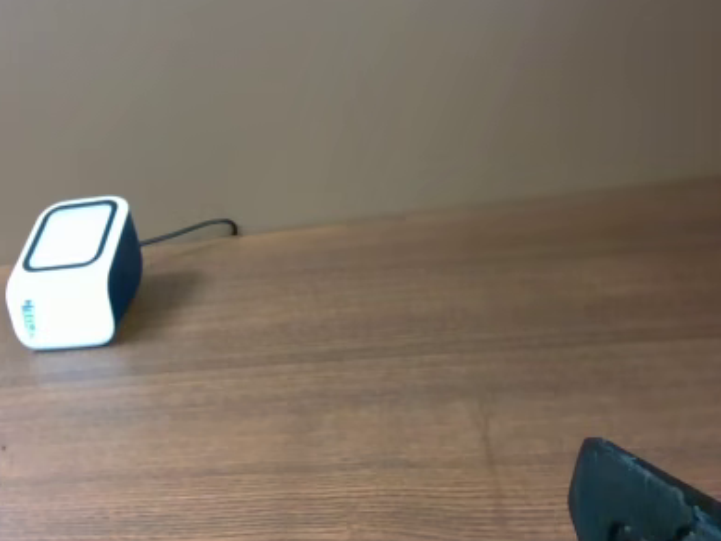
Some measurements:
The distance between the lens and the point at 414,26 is 55 centimetres.
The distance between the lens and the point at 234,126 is 58 centimetres.
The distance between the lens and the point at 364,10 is 54 centimetres.
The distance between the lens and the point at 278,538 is 30 centimetres.
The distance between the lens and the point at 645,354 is 40 centimetres.
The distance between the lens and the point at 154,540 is 30 centimetres.
